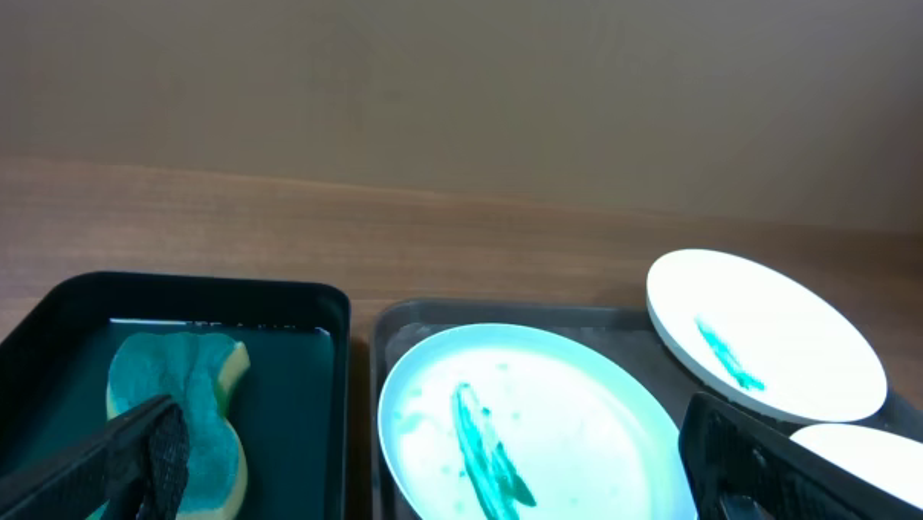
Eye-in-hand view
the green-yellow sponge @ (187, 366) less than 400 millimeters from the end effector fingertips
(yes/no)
yes
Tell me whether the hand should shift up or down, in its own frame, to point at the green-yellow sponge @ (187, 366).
down
